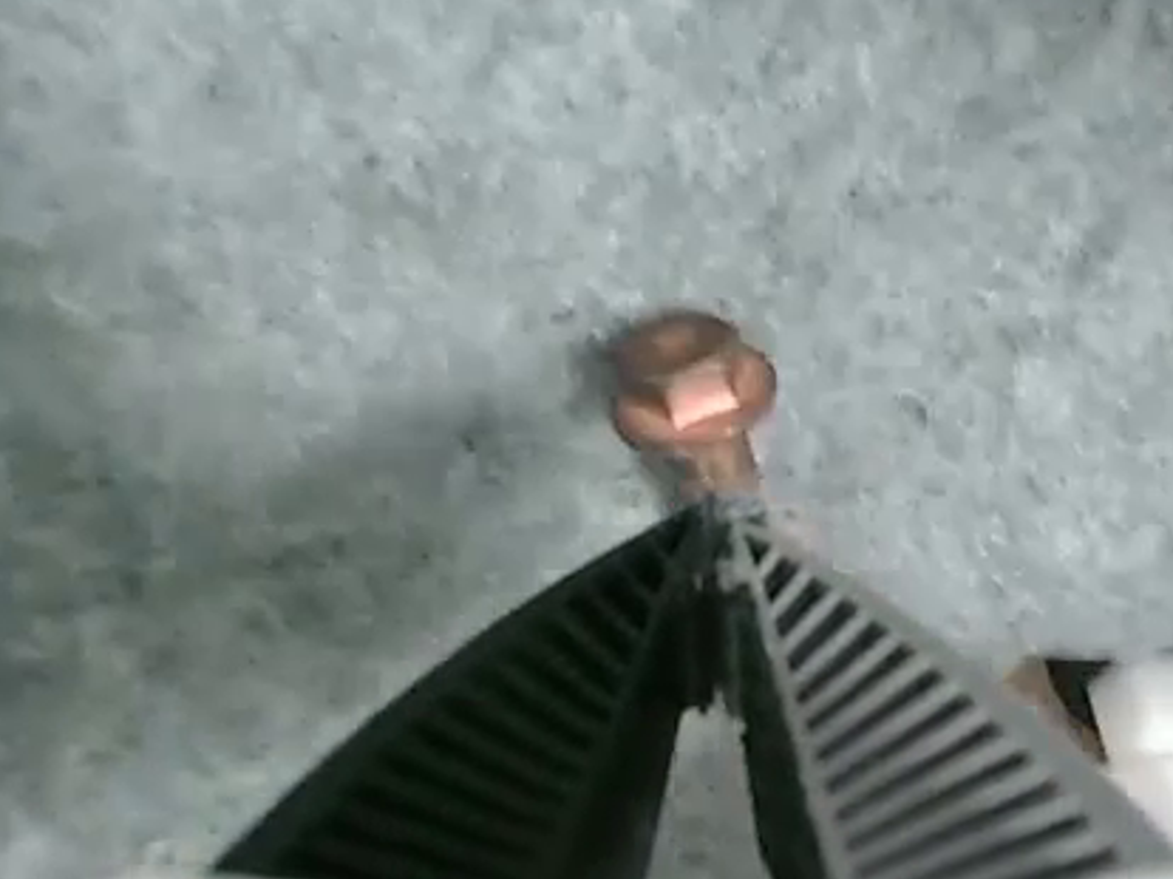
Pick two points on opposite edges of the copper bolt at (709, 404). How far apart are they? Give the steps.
Real size ≈ 1.9 cm
Endpoints: (616, 404), (772, 404)
Apparent size = 772 - 616 = 156 px
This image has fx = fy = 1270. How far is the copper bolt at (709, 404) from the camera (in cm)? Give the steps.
Distance = focal length · real size / apparent size = 1270 · 1.9 / 156 = 15.5 cm
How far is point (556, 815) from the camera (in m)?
0.09
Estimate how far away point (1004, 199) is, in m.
0.15
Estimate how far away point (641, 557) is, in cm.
12.3
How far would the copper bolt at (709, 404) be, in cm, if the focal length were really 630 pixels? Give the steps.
Distance = focal length · real size / apparent size = 630 · 1.9 / 156 = 7.7 cm
